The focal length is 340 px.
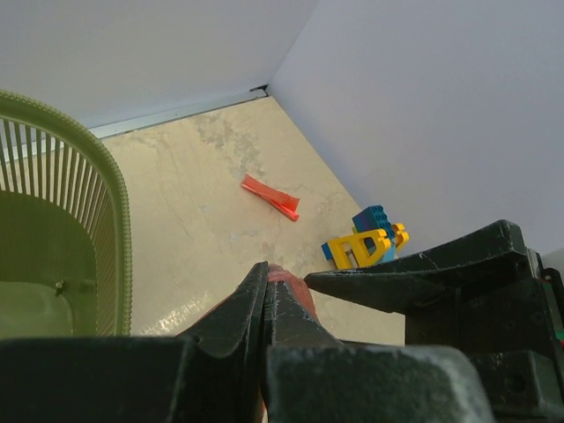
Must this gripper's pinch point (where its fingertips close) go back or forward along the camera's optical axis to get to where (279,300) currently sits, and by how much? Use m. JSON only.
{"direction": "back", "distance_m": 0.049}

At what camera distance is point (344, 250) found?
25.39 inches

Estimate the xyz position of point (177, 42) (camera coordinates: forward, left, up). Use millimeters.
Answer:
(542, 175, 273)

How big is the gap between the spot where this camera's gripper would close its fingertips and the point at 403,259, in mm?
94

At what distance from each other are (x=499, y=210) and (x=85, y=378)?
73.6 cm

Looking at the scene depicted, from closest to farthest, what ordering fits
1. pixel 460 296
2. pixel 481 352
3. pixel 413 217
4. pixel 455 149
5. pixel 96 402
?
pixel 96 402 < pixel 481 352 < pixel 460 296 < pixel 455 149 < pixel 413 217

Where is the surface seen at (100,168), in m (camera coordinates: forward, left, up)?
(0.225, 0.124, 0.030)

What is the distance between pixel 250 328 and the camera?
8.1 cm

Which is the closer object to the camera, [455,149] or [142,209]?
[142,209]

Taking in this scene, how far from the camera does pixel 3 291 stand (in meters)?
0.396

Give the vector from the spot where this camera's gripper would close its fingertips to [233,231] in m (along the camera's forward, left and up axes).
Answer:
(0.449, 0.085, -0.005)

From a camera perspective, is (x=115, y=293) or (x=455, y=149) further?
(x=455, y=149)

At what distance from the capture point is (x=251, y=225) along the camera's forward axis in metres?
0.622

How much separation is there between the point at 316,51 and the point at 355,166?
265 millimetres

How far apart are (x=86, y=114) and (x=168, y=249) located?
254 millimetres

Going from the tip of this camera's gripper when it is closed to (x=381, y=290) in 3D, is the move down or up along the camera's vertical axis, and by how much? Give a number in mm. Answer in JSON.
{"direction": "down", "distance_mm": 22}

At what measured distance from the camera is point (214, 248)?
0.563 m

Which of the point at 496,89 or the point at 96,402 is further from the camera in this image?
the point at 496,89

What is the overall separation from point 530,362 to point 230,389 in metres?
0.135

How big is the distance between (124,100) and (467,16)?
0.582 m

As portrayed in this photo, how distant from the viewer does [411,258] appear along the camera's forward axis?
20.1 cm

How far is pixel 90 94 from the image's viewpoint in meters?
0.512

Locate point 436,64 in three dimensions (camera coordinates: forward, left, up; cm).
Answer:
(61.0, -26.7, 26.8)

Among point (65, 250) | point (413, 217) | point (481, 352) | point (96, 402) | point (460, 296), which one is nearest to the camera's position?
point (96, 402)

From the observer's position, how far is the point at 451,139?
64.3 centimetres

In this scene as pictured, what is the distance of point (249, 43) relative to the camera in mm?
666

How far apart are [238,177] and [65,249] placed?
363 millimetres
